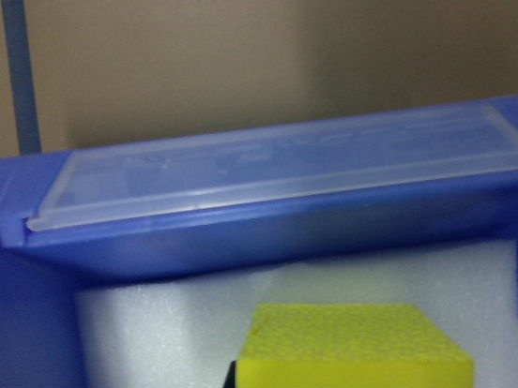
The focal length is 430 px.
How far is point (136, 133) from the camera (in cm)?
19.8
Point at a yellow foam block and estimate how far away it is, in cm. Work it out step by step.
Pixel: (344, 377)
Edges: (236, 376), (472, 376)
Span in pixels = 472 - 236 = 236 px
Physical span ≈ 5.7 cm
Distance from the camera = focal length × physical span / span in pixels = 430 × 5.7 / 236 = 10.4 cm
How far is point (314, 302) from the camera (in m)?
0.169
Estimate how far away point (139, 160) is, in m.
0.144
